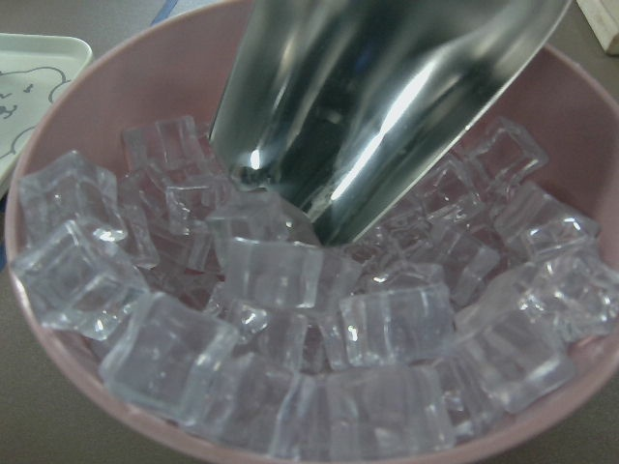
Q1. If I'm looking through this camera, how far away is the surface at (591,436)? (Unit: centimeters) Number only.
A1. 18.4

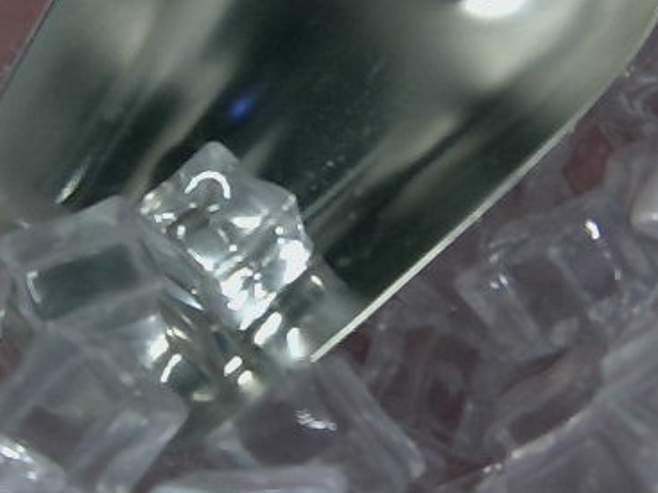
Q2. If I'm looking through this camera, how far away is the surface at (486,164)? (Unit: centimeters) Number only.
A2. 16.0

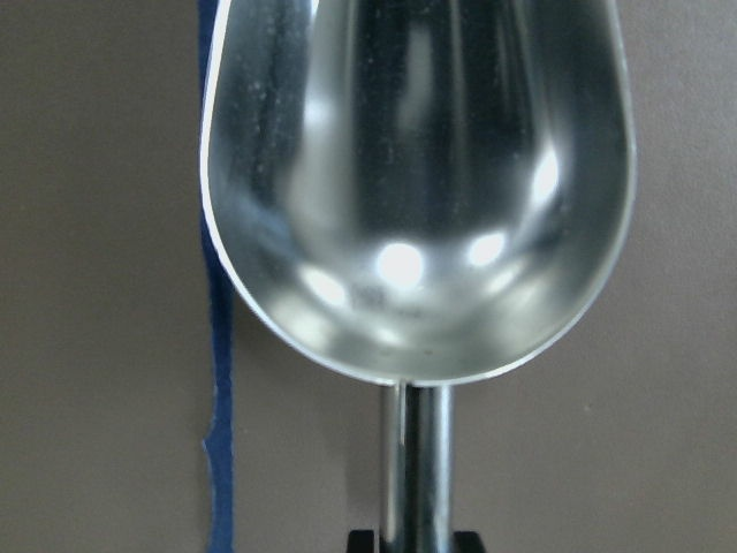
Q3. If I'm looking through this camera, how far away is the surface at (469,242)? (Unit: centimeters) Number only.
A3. 13.7

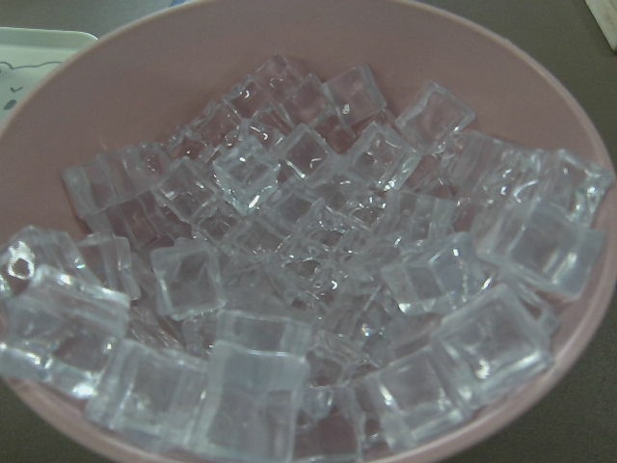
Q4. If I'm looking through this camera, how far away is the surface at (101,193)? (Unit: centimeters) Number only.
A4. 18.3

